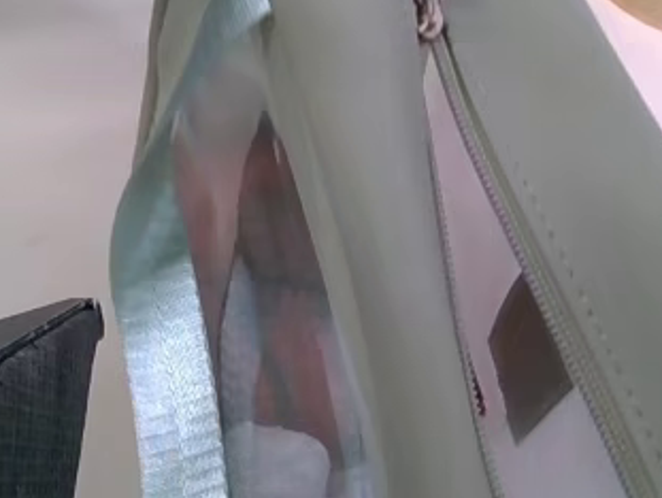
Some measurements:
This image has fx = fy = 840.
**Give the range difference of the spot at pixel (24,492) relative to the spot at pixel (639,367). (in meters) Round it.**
-0.04 m

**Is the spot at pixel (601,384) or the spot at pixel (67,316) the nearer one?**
the spot at pixel (67,316)

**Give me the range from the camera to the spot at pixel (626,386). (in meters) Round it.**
0.11 m

